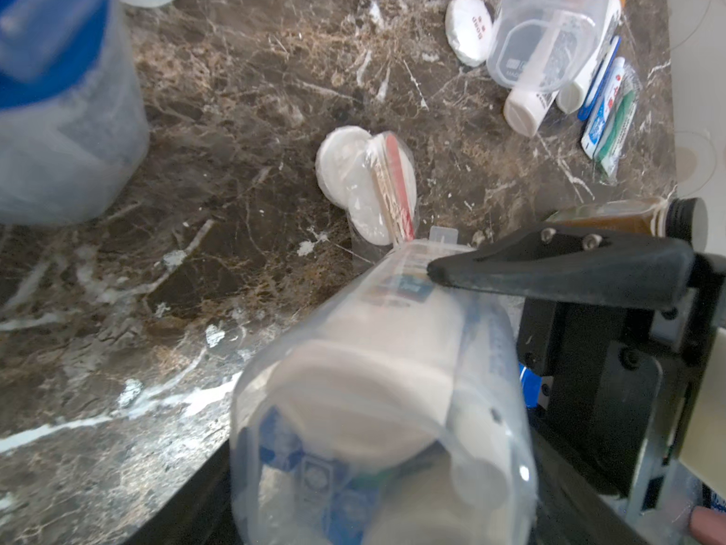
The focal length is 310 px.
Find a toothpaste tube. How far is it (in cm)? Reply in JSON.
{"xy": [598, 117], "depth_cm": 33.5}
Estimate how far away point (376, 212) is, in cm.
19.4
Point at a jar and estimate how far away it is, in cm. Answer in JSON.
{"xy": [654, 216], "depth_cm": 23.4}
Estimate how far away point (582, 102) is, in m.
0.303
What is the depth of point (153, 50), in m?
0.142
